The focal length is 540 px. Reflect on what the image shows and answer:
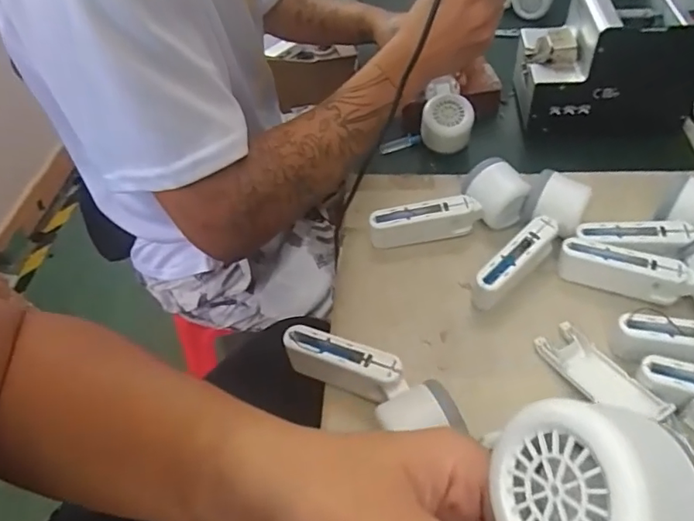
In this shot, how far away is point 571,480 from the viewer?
7.05 inches

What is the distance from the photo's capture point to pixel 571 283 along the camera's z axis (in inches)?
19.86

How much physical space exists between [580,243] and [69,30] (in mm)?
469

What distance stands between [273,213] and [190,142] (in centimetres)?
10.0

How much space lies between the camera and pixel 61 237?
1584 millimetres

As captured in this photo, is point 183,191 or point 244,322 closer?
point 183,191

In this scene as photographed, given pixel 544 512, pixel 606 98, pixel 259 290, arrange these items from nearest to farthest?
pixel 544 512
pixel 606 98
pixel 259 290

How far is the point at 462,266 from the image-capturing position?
1.736 ft

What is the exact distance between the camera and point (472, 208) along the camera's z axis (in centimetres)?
52.1

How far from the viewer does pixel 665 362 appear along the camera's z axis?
16.22 inches

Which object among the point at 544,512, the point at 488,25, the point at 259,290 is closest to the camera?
the point at 544,512

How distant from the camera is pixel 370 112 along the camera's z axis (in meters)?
0.51

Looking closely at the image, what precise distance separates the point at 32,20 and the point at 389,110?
0.31 meters

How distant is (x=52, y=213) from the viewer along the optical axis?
64.09 inches

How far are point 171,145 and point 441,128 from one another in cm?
29.7

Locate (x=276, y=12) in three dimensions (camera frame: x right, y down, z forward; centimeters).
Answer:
(-10.4, -37.0, 76.6)

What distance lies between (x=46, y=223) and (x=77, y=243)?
11.2cm

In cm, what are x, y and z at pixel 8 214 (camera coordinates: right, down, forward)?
(-97.6, -14.1, 157.8)

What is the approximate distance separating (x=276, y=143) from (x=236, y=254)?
117 mm

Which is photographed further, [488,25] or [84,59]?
[488,25]

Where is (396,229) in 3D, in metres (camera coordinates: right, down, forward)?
(0.050, -0.032, 0.526)

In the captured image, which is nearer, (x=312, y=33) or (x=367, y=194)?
(x=367, y=194)

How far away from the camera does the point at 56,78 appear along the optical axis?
0.44 m
